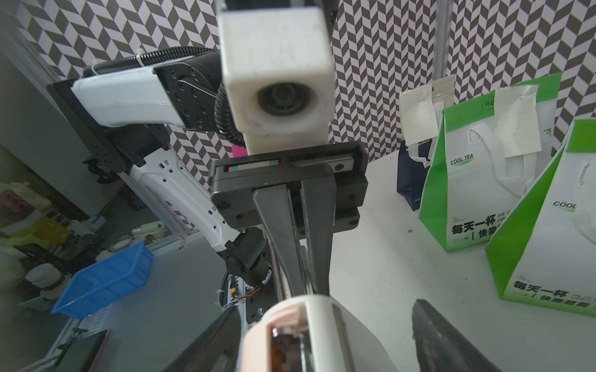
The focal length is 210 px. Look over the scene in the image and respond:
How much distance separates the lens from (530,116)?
0.323 m

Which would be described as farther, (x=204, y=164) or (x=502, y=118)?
(x=204, y=164)

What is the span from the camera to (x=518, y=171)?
1.130 feet

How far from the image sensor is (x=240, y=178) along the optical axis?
0.122m

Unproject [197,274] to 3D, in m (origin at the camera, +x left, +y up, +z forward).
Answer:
(0.319, -0.210, 0.577)

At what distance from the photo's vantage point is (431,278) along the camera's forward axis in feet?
1.338

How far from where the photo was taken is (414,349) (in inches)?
13.11

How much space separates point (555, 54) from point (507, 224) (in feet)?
1.279

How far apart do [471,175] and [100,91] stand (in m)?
0.538

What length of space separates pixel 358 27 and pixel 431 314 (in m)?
0.687

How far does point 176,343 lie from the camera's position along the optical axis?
447 mm

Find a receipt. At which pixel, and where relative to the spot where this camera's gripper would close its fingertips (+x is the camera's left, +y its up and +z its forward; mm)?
(516, 122), offset (-319, 157, 235)

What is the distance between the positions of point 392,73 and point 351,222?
26.29 inches

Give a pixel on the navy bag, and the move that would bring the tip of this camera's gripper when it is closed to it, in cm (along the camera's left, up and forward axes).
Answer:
(412, 180), offset (-23.6, 8.1, 40.3)

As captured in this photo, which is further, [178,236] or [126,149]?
[178,236]

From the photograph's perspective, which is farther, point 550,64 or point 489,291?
point 550,64

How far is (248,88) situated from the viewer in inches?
2.38

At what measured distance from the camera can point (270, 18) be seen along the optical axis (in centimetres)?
5.5

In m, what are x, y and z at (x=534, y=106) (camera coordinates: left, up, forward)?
(-0.343, 0.127, 0.321)
